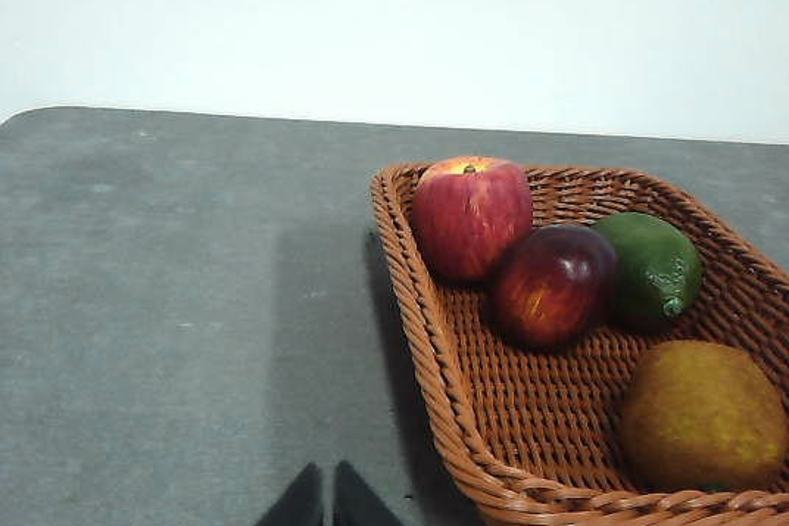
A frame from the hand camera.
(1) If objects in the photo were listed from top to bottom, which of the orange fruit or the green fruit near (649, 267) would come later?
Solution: the orange fruit
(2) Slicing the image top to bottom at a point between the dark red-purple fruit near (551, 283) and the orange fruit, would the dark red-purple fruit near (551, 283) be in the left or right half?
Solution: left
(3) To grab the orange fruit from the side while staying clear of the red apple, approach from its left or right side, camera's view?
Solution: right
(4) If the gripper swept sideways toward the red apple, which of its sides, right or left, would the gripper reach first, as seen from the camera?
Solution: left
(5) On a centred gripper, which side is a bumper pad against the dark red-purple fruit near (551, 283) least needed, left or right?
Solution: left
